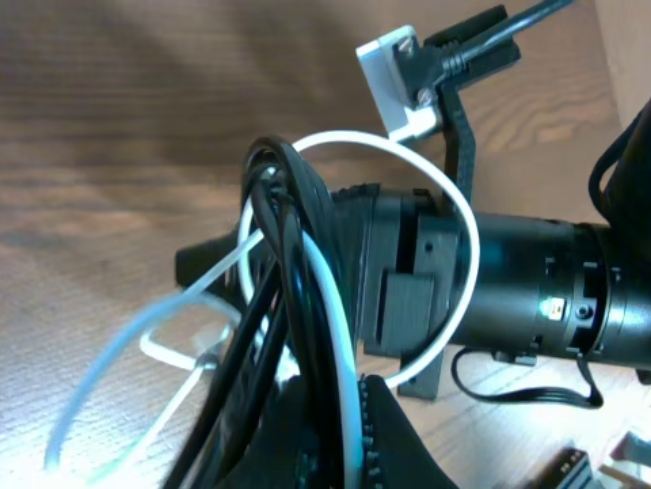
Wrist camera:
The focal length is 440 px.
Question: Which is closer: the spot at pixel (600, 99), the spot at pixel (387, 165)? Format: JSON
Answer: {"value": "spot at pixel (387, 165)"}

Question: Which is closer: the spot at pixel (545, 204), the spot at pixel (610, 304)? Format: JSON
Answer: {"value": "spot at pixel (610, 304)"}

Question: Which is closer: the spot at pixel (130, 321), the spot at pixel (525, 127)? Format: JSON
Answer: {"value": "spot at pixel (130, 321)"}

Question: How distant is the spot at pixel (610, 304) from the spot at pixel (545, 204) (meters)? A rough figure will do. Format: JSON
Answer: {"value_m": 0.47}

Question: Let me know the depth of the spot at pixel (200, 137). Use meters. A rough figure will do. Format: JSON
Answer: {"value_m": 0.32}

